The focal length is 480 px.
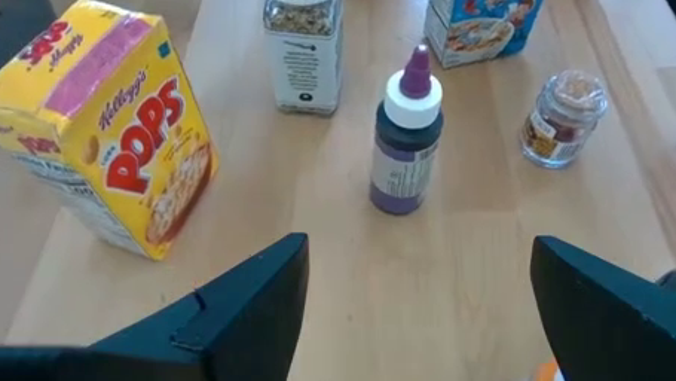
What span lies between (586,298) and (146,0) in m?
0.43

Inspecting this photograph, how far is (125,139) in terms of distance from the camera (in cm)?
22.4

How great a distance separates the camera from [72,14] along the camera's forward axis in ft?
0.69

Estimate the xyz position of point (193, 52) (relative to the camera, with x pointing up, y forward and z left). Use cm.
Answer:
(10.7, 38.0, 11.1)

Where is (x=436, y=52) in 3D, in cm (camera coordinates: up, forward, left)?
(11.2, 38.2, -8.0)

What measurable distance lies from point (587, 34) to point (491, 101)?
0.420 ft

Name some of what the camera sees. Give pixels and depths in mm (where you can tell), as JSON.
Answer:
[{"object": "white-capped spice jar", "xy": [303, 24], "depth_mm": 276}, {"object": "small glass jar", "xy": [562, 121]}, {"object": "purple-capped bottle", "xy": [407, 145], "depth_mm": 242}]

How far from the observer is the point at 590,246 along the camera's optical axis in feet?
0.95

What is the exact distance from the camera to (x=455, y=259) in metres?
0.29

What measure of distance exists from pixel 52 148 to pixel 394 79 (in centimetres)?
14.9

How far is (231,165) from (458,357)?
0.18 metres

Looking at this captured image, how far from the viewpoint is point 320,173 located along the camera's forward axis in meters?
0.32

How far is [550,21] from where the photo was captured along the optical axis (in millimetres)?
404

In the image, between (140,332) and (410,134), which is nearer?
(140,332)

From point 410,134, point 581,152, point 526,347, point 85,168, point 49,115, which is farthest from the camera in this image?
point 581,152

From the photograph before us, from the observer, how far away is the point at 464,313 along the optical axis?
27.0 cm

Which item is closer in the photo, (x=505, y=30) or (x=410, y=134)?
(x=410, y=134)

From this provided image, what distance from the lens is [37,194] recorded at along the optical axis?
0.31m
